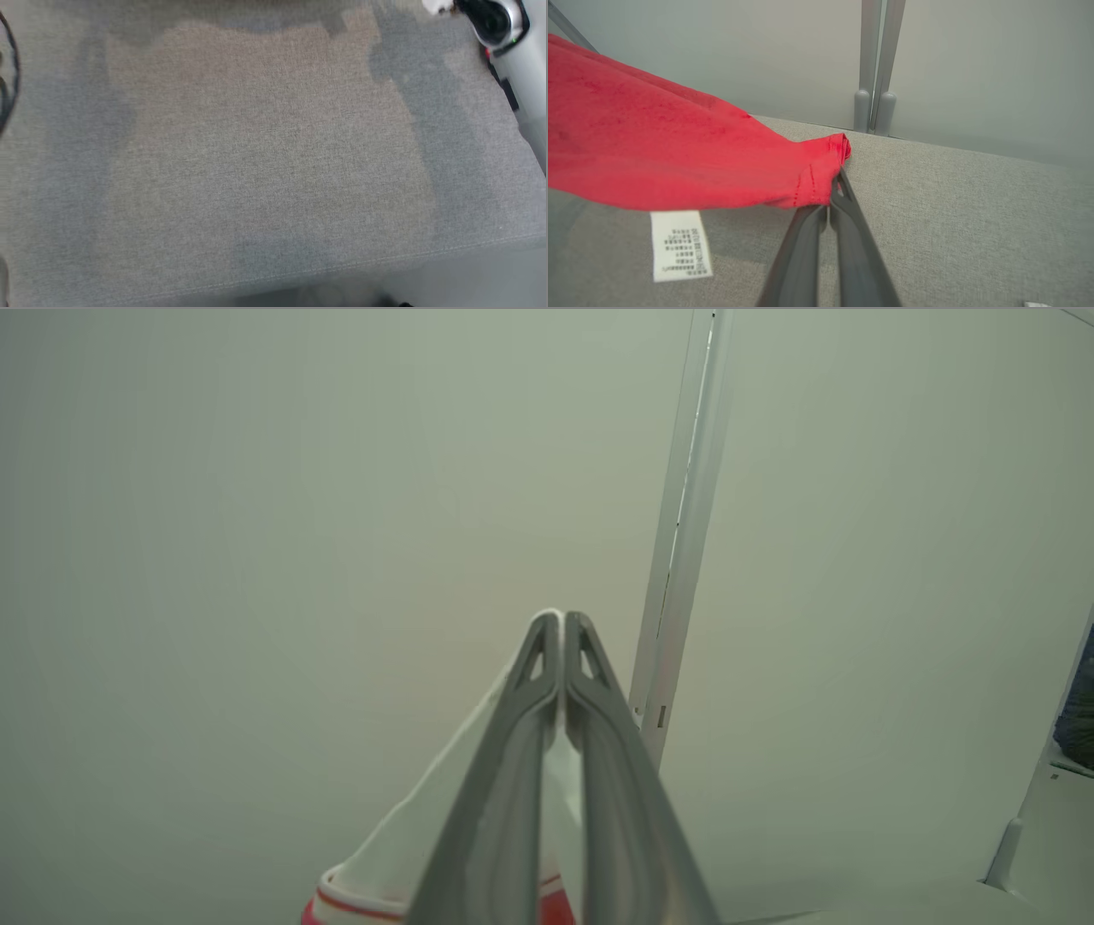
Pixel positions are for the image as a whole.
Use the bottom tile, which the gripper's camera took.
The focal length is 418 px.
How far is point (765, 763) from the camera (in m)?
0.69
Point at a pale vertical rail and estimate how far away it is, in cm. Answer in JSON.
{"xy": [683, 548], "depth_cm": 57.4}
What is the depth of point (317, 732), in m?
0.49
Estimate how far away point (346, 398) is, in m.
0.43
